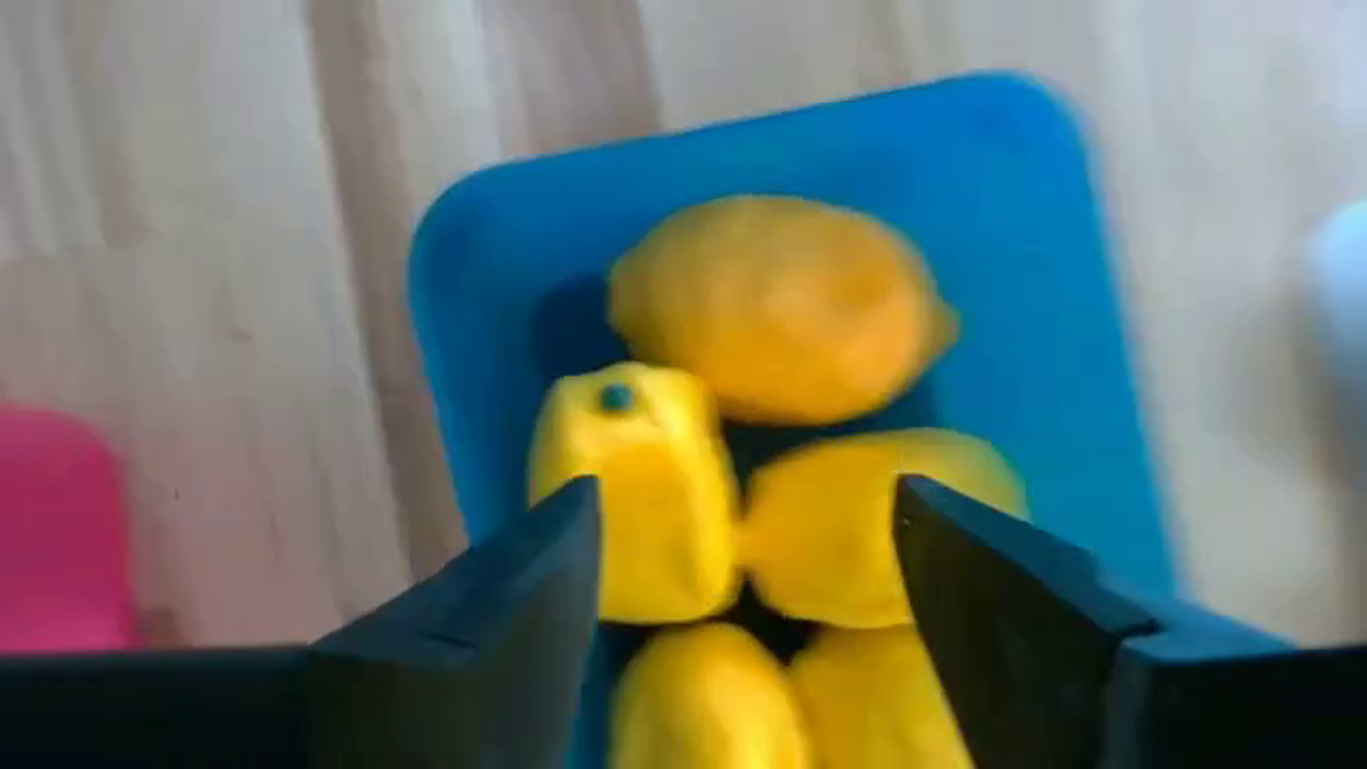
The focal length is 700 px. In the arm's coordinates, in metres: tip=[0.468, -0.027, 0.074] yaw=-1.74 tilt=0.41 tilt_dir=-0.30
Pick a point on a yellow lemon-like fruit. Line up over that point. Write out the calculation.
Yellow lemon-like fruit: pixel (819, 552)
Going straight down, the gripper lands at: (740, 486)
Offset right in the image: about 0.016 m
Offset up in the image: about -0.013 m
Image right, in the arm's axes = (cos(yaw), sin(yaw)) = (cos(-1.74), sin(-1.74)) = (-0.168, -0.986)
Image up, in the arm's axes = (-sin(yaw), cos(yaw)) = (0.986, -0.168)
Move = offset right * image right + offset up * image up = 0.016 * (-0.168, -0.986) + (-0.013) * (0.986, -0.168) = (-0.016, -0.014) m
Goal = tip + move = (0.468, -0.027) + (-0.016, -0.014) = (0.452, -0.041) m
Length of the move = sqrt((-0.016)^2 + (-0.014)^2) = 0.021 m
Lined up to begin with (within 0.02 m)? 0.021 >= 0.02, so no
